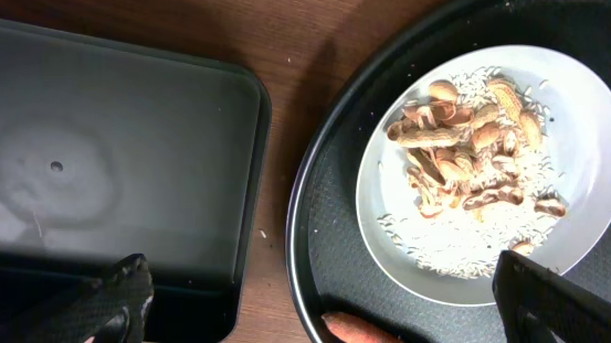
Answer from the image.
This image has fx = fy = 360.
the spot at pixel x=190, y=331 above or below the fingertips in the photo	below
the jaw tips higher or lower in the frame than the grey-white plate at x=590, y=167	lower
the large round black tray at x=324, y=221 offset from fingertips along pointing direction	5.3in
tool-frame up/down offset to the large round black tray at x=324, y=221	down by 3.5in
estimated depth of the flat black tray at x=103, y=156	9.1in
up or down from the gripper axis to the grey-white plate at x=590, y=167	down
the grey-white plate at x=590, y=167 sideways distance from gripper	right by 7.5in
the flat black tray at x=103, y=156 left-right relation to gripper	left
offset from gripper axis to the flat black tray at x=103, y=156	left by 5.7in, down by 1.4in
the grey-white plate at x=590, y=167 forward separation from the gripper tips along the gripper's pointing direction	6.0in
